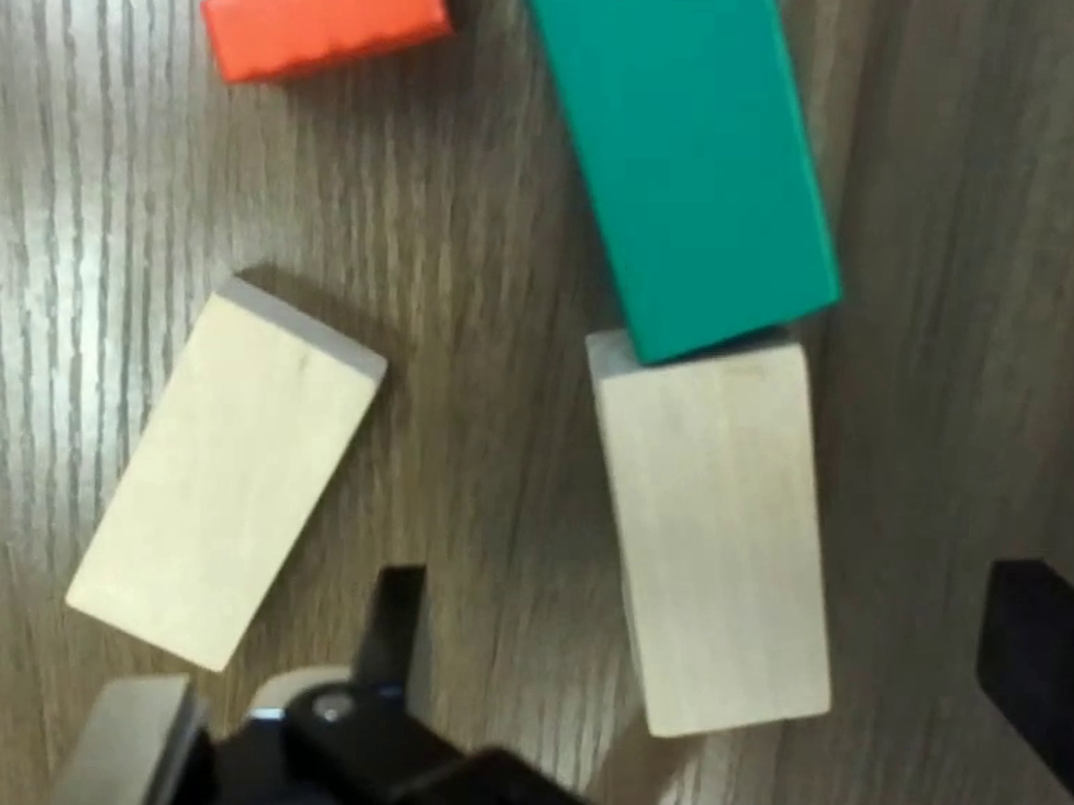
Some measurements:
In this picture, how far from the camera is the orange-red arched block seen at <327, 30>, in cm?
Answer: 12.8 cm
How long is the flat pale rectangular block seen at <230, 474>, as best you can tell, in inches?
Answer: 2.4 in
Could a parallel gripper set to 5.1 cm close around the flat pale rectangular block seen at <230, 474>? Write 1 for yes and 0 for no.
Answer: 1
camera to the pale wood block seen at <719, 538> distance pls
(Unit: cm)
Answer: 16.2 cm
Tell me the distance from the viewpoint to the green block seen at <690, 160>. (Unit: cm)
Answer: 13.8 cm
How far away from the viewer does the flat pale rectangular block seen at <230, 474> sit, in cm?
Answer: 16.3 cm
